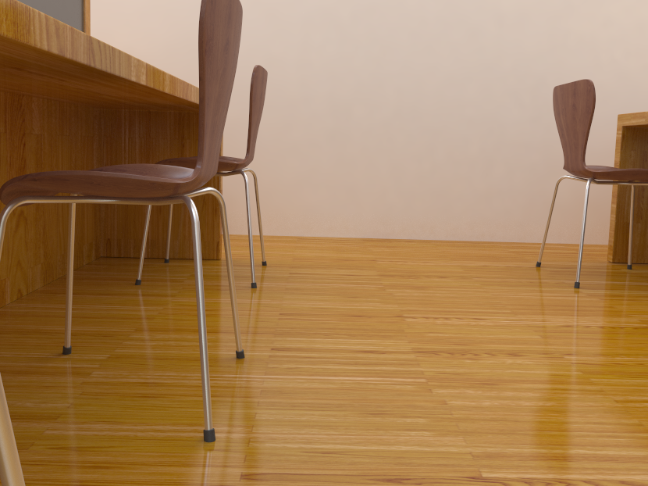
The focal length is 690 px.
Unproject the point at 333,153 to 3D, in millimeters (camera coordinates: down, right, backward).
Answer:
(-434, 48, -3347)

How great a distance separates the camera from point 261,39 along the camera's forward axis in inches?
129

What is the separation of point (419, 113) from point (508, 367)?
2.08m

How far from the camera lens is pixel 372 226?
3399mm

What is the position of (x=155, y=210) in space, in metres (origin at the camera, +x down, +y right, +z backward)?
(-0.12, -0.63, -2.61)

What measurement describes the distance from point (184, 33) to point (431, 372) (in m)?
2.42

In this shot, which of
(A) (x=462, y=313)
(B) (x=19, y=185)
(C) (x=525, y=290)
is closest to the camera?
(B) (x=19, y=185)

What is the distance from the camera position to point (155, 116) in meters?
2.57

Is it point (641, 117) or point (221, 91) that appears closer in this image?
point (221, 91)

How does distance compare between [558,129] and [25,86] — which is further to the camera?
[558,129]

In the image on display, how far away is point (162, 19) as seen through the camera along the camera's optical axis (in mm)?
3255

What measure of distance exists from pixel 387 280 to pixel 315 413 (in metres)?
1.20

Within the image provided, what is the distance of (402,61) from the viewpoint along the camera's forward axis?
3.29m

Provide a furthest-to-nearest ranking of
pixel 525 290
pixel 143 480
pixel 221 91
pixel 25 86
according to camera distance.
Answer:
pixel 525 290 → pixel 25 86 → pixel 221 91 → pixel 143 480

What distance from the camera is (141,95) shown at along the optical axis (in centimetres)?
176

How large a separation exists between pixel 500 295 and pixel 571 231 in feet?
4.75

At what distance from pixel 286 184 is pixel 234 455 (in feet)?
8.00

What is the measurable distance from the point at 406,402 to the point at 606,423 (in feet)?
1.09

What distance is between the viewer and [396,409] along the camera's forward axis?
1.19 meters

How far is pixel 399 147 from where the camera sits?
3.34 m

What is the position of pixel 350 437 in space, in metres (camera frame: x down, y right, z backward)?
(0.30, 0.04, -1.07)

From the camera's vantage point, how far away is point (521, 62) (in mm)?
3293

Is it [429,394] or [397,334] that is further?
[397,334]
